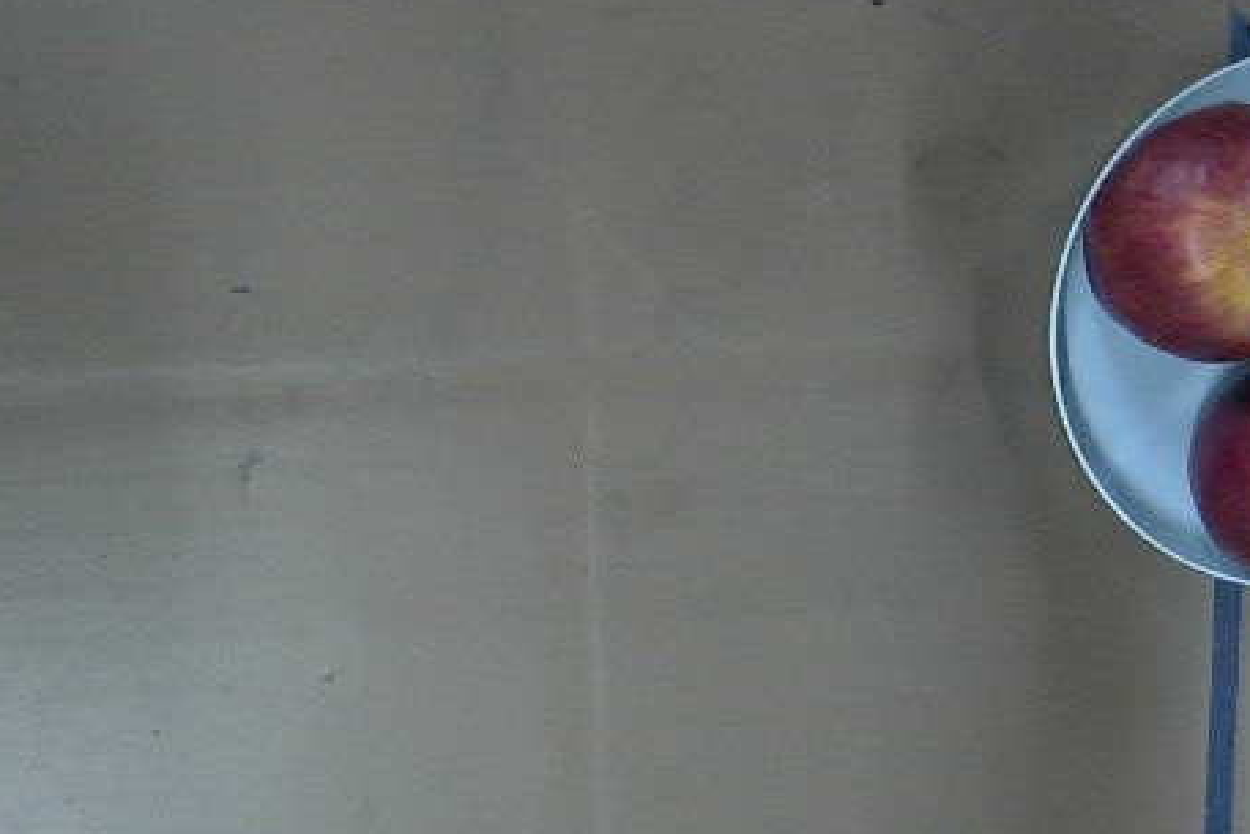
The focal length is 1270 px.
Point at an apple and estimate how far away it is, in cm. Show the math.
Location: (1232, 225)
Opposite edges: (1229, 102), (1229, 359)
Size in pixels = 359 - 102 = 257 px
Real size ≈ 7.7 cm
Distance from the camera = focal length · real size / size in pixels = 1270 · 7.7 / 257 = 38.1 cm
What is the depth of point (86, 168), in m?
0.44
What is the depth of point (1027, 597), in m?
0.46
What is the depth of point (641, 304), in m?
0.45
